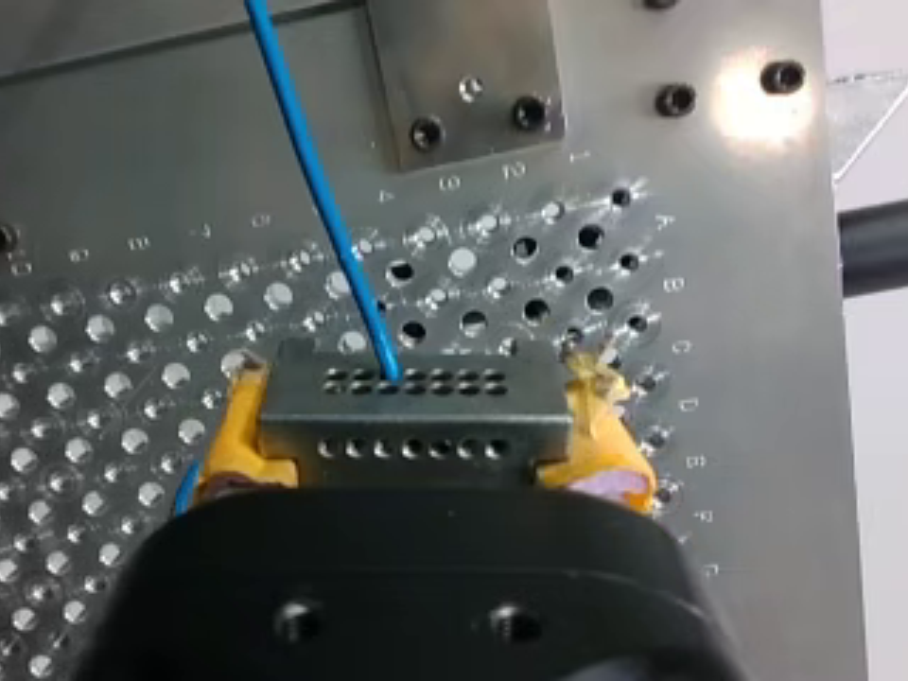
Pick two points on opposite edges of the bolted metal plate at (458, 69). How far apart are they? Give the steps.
Actual span ≈ 5.2 cm
Edge pixels: (378, 88), (554, 56)
Apparent span = √((554 − 378)² + (88 − 56)²) = 179 px
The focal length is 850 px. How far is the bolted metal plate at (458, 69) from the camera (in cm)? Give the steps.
Depth = focal length × actual span / apparent span = 850 × 5.2 / 179 = 24.7 cm
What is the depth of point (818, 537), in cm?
28.5
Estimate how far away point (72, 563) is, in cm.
30.4
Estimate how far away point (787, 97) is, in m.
0.25
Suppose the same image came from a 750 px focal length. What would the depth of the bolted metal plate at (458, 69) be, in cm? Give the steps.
Depth = focal length × actual span / apparent span = 750 × 5.2 / 179 = 21.8 cm
